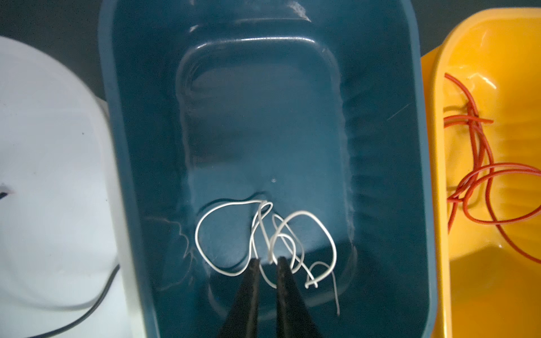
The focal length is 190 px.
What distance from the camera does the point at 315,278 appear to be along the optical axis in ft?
0.559

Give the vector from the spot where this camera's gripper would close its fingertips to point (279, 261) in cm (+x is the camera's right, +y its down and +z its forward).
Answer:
(0.9, 1.2, 3.6)

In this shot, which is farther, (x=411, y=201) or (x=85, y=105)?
(x=411, y=201)

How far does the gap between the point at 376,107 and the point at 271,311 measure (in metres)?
0.177

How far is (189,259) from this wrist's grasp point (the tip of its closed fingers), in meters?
0.073

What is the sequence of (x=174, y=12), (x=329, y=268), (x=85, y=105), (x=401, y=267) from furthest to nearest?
(x=329, y=268), (x=401, y=267), (x=174, y=12), (x=85, y=105)

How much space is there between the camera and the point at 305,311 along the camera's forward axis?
6.6cm

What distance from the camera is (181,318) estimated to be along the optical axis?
0.116 metres

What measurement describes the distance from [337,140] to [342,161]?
0.018 m

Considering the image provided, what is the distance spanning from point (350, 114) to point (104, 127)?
0.539 ft

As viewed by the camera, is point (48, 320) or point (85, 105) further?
point (48, 320)

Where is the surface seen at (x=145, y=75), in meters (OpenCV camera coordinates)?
(-0.070, -0.047, 0.108)

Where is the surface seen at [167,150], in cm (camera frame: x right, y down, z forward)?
(-6.6, -0.8, 12.6)

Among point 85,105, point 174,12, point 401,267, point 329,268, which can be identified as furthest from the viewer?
point 329,268

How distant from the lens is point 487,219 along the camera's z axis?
201 millimetres

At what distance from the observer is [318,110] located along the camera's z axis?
16.7cm

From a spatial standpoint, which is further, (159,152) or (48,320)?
(48,320)

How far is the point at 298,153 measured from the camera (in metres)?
0.166

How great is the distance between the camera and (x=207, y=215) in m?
0.155

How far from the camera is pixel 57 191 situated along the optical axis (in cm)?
13.8

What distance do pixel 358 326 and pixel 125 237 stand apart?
169 mm

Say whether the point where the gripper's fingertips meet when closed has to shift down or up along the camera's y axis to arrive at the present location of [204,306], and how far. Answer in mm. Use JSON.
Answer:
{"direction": "down", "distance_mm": 52}

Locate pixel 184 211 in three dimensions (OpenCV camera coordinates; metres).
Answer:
(-0.061, 0.034, 0.140)

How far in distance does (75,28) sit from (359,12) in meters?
0.200

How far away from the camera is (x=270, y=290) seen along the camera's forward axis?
16.6cm

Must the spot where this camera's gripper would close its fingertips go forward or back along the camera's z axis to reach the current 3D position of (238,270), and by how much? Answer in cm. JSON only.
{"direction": "forward", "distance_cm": 6.7}

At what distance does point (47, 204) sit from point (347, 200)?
0.235 meters
